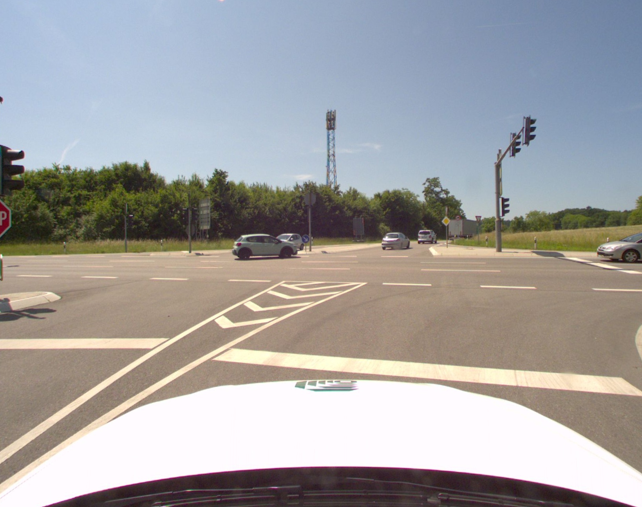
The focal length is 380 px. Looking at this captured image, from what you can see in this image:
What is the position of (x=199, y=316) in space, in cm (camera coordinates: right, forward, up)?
(-233, 735, -118)

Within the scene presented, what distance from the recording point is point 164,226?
4892cm

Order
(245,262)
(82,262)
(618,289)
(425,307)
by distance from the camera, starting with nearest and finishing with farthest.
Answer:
(425,307) < (618,289) < (245,262) < (82,262)

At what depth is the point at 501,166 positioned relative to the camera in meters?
22.9

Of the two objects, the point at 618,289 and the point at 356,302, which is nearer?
the point at 356,302

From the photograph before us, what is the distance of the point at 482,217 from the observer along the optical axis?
3833 centimetres

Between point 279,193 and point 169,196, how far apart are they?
691 inches

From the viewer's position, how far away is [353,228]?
2718 inches

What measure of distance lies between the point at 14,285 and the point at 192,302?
8069mm

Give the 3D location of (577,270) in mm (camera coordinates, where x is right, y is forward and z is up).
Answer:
(10092, 14997, -632)

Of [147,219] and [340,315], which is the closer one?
[340,315]

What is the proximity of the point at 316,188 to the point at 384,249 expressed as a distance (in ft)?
105

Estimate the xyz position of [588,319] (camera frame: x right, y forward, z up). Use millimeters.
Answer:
(4796, 6888, -1163)

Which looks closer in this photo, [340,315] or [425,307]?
[340,315]

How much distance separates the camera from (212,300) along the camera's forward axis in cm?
918

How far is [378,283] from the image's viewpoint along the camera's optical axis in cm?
1220

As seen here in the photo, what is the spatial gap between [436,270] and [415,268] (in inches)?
38.6

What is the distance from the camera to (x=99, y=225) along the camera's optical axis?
157ft

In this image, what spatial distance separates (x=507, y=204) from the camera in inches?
918

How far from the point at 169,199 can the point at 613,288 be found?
168 feet

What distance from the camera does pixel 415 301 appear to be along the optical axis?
8860 millimetres

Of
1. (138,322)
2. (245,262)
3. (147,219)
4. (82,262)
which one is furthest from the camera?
(147,219)

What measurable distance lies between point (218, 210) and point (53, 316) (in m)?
51.8
